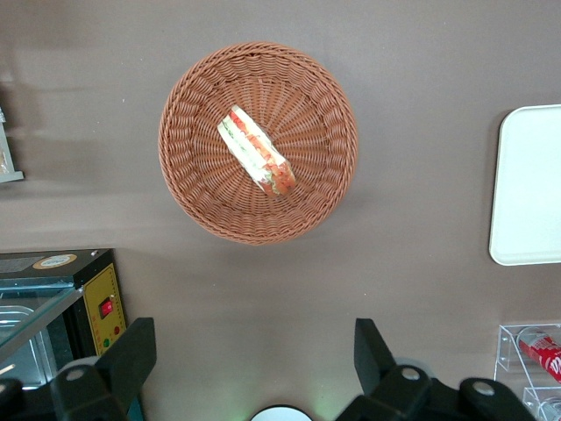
[INFO] closer one (the surface at [145, 30], the surface at [217, 324]): surface at [145, 30]
[INFO] lens-to-basket @ [198, 189] distance (millimeters): 552
[INFO] camera-to-surface at [337, 242] distance (millimeters): 591
[INFO] sensor-to-sandwich @ [256, 161] distance (millimeters): 455
[INFO] Euclidean distance the sandwich @ [256, 161] to the basket @ [198, 189] (millimeters): 143
